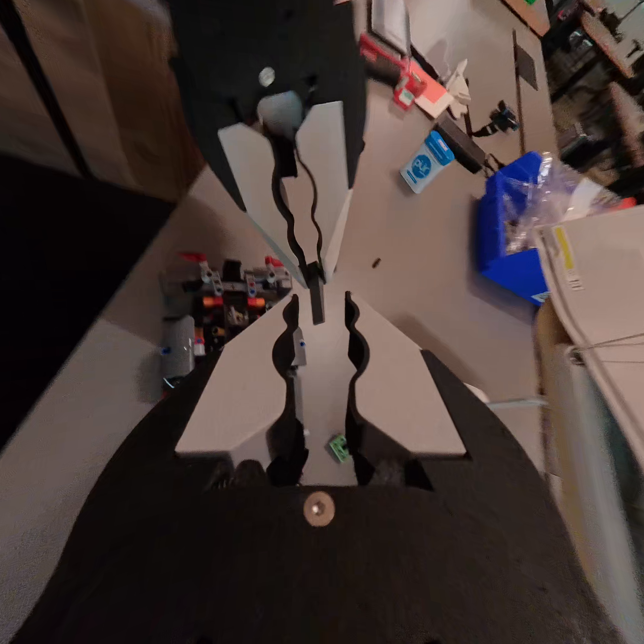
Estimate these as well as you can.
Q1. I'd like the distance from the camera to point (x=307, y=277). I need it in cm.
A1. 18.7 cm.

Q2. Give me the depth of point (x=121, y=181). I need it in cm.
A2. 101.5 cm.

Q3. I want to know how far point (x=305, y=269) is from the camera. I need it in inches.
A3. 7.2 in.

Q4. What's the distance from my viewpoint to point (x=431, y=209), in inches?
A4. 18.5 in.

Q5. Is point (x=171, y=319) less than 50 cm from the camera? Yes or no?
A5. Yes.

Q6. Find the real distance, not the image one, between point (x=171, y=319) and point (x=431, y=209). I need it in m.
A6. 0.443 m.

